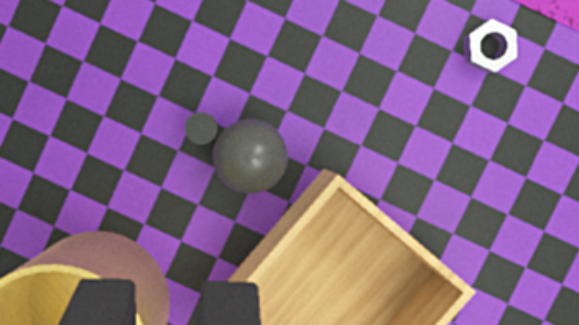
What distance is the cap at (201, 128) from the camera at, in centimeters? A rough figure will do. approx. 41 cm
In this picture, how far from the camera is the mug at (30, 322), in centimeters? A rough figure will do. approx. 43 cm
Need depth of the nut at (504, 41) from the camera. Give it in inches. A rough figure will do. approx. 17 in
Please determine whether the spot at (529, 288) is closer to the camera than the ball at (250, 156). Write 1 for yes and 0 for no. 0
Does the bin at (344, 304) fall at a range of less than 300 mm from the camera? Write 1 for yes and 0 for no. 0
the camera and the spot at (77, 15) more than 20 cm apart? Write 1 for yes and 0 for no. 1
